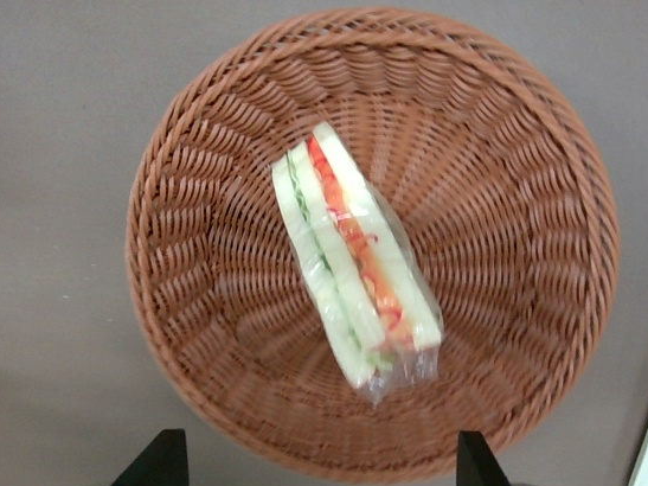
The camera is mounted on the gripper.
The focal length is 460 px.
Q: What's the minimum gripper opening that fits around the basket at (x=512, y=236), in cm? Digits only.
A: 28.6
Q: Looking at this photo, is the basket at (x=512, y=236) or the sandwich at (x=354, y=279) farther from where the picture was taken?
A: basket
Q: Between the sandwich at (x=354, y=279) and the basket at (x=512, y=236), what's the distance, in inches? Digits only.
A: 5.3
